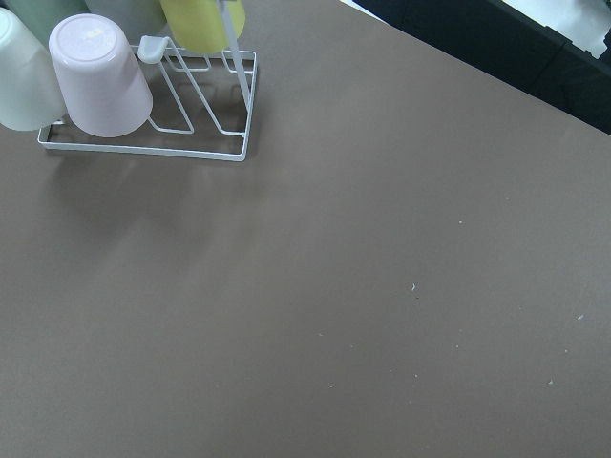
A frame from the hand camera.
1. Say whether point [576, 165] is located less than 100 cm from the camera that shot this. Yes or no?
yes
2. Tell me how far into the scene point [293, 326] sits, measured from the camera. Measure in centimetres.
~43.9 cm
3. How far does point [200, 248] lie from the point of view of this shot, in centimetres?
~46.1 cm
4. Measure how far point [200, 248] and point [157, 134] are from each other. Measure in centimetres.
~14.1 cm
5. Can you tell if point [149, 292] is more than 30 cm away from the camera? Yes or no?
yes
